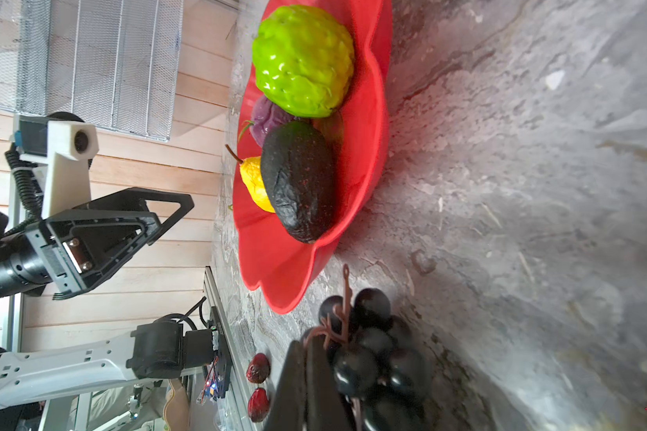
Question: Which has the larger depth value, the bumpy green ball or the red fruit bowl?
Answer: the red fruit bowl

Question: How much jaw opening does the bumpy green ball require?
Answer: approximately 0.069 m

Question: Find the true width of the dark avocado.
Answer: approximately 0.051 m

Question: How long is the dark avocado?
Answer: approximately 0.084 m

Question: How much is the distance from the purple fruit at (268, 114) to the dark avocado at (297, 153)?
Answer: approximately 0.070 m

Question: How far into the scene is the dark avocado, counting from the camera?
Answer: approximately 0.184 m

